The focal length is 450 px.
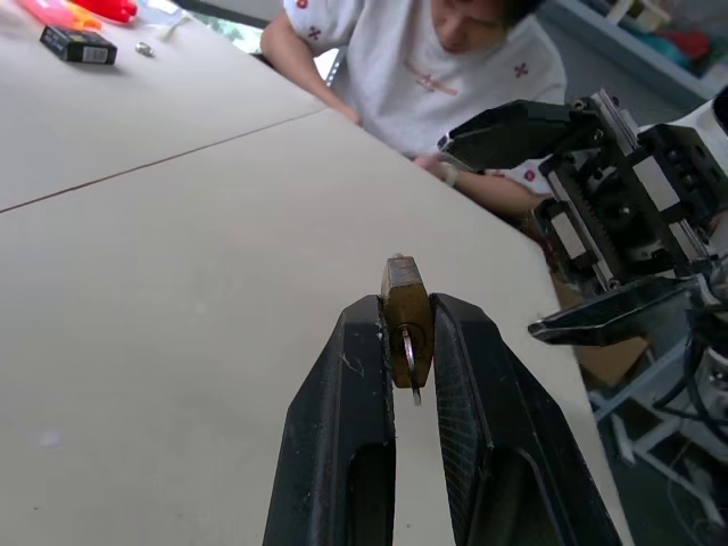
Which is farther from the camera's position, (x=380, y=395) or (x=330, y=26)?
(x=330, y=26)

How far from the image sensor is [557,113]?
162 mm

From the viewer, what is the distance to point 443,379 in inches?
3.03

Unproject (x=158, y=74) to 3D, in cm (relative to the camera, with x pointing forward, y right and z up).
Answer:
(43.2, -20.0, 19.5)

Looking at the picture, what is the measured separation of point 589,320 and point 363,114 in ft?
2.784

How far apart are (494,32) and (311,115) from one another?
0.408 meters

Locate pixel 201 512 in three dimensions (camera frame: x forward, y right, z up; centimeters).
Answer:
(15.7, -5.7, -8.4)

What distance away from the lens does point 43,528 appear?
133 millimetres

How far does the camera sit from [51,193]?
243 millimetres

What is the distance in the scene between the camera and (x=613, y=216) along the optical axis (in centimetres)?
17.6

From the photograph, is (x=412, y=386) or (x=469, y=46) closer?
(x=412, y=386)

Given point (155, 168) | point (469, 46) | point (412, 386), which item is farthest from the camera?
point (469, 46)

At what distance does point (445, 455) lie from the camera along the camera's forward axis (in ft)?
0.236

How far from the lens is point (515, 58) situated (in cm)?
82.5

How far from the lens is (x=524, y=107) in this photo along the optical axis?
0.516ft

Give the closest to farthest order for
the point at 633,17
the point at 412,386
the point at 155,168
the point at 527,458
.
the point at 527,458 < the point at 412,386 < the point at 155,168 < the point at 633,17

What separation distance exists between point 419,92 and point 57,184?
0.754 meters

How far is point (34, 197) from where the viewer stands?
0.235 metres

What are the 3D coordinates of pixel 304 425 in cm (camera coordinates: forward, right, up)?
(6.5, -0.9, -2.2)

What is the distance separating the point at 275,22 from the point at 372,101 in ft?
0.758

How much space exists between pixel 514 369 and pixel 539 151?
0.129 meters

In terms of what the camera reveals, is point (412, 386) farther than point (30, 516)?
No
